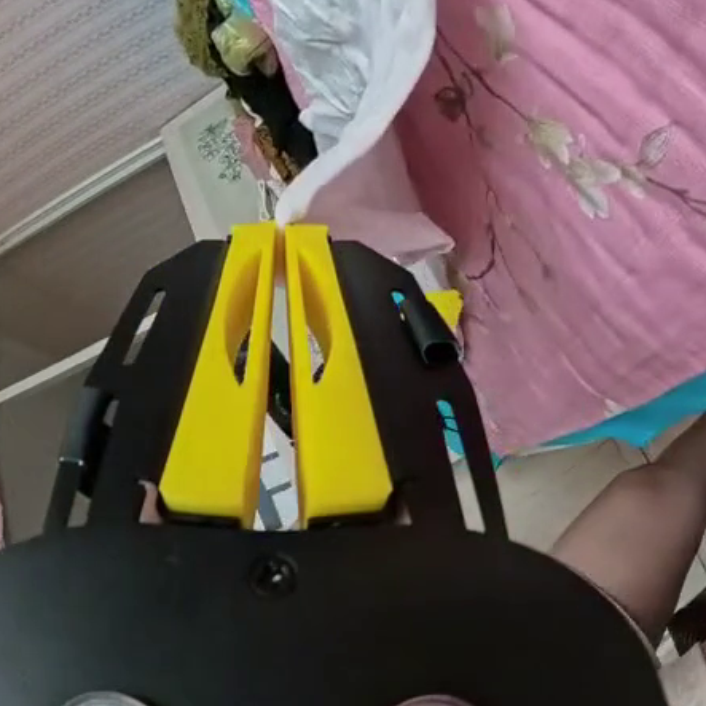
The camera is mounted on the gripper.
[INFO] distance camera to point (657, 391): 30.0cm
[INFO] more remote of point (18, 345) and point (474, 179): point (18, 345)
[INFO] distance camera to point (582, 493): 154.1cm
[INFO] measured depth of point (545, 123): 22.3cm
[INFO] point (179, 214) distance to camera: 204.8cm
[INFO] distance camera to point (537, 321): 39.1cm
